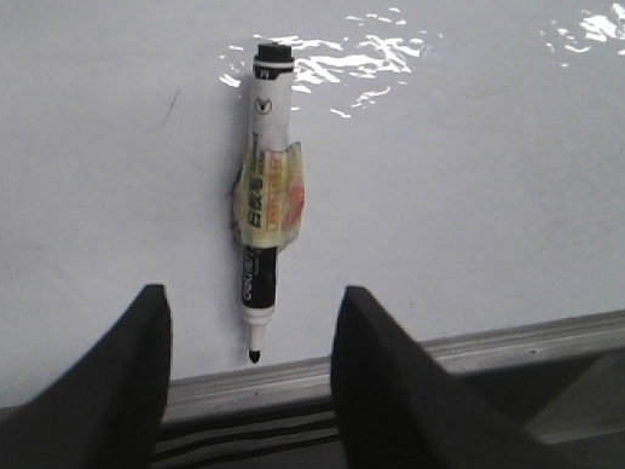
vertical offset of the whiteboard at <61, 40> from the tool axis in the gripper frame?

Up by 0.034 m.

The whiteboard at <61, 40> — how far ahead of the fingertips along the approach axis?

0.133 m.

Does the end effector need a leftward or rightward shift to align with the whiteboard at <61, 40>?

Left.

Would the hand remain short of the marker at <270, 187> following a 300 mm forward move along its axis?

No.

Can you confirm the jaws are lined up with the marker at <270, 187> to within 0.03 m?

Yes.

